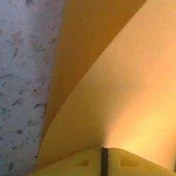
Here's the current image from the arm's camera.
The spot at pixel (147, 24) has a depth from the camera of 7 centimetres.
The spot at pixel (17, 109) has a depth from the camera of 7 centimetres.
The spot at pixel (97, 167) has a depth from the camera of 8 centimetres.
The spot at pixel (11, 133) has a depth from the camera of 7 centimetres.
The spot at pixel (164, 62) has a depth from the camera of 9 centimetres.
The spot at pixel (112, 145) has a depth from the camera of 10 centimetres.
